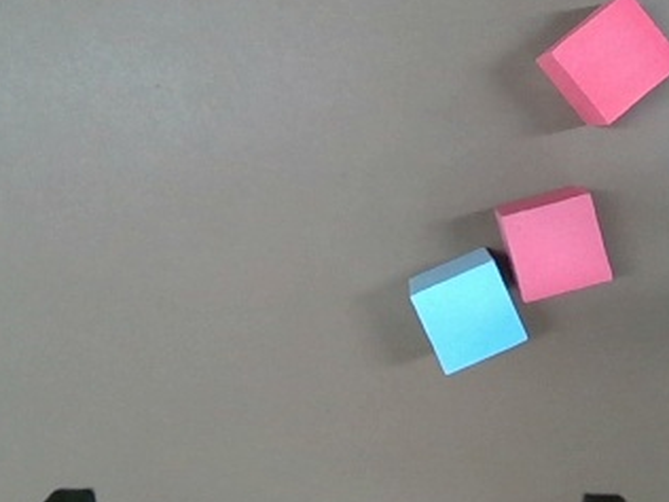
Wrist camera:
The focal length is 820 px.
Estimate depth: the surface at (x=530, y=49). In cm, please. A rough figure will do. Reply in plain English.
The range from the camera to the surface at (x=530, y=49) is 57 centimetres.
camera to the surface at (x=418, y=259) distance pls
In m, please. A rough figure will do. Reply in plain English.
The depth of the surface at (x=418, y=259) is 0.59 metres.
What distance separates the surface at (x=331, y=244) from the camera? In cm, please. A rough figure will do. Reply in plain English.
The estimated depth of the surface at (x=331, y=244) from the camera is 60 centimetres.
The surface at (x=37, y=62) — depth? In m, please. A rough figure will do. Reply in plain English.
From where the picture was taken, the surface at (x=37, y=62) is about 0.59 metres away.
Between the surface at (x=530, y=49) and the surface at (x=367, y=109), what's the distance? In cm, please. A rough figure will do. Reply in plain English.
The estimated distance from the surface at (x=367, y=109) to the surface at (x=530, y=49) is 12 centimetres.
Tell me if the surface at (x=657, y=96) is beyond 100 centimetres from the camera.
nope
